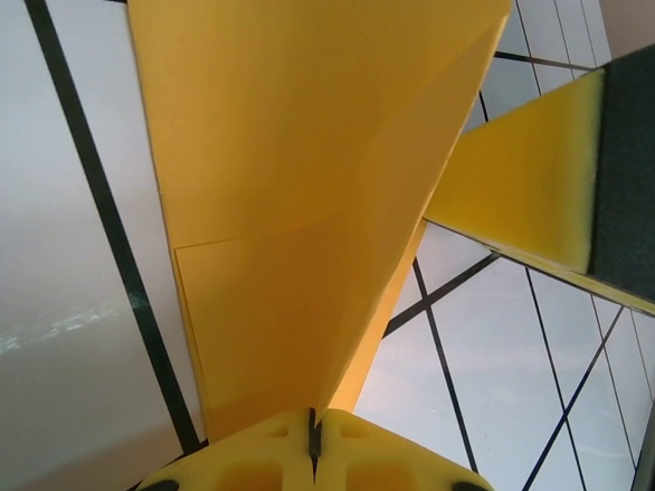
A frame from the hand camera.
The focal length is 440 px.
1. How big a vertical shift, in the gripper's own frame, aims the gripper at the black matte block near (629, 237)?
up by 1.7 in
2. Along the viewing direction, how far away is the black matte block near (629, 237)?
roughly 3.0 in
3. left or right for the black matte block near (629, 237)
right
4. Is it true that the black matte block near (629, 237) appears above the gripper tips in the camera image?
yes
